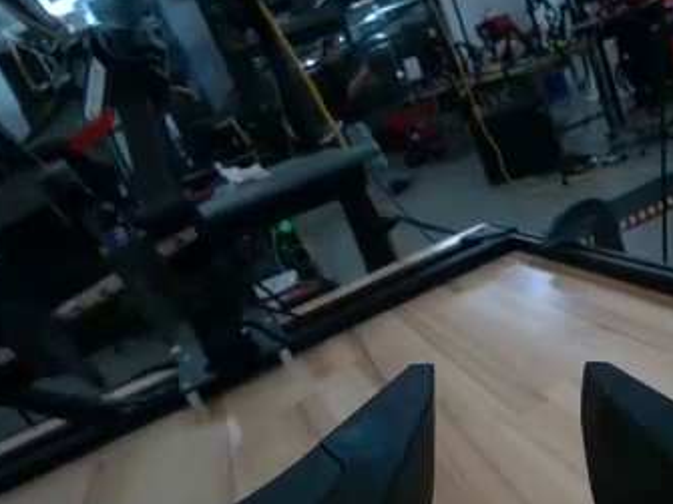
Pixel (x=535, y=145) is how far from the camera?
~421.7cm
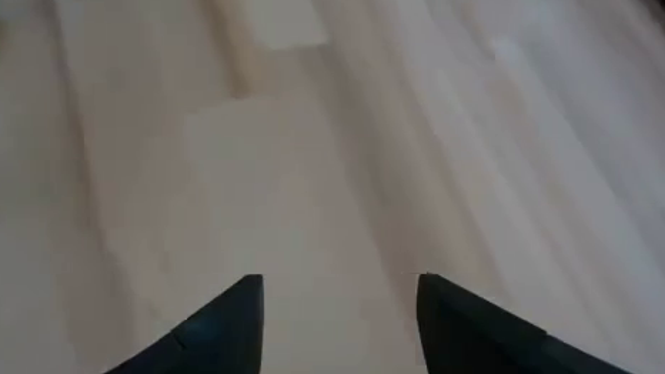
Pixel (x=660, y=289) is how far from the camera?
~24.5cm
